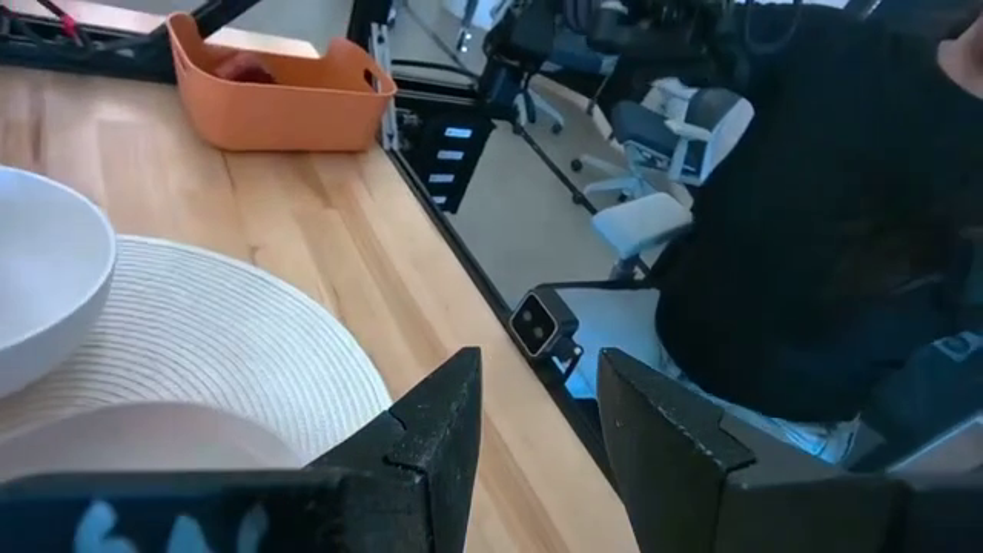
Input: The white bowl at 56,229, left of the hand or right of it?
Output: Left.
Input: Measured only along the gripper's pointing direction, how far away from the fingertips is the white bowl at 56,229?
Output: 0.186m.
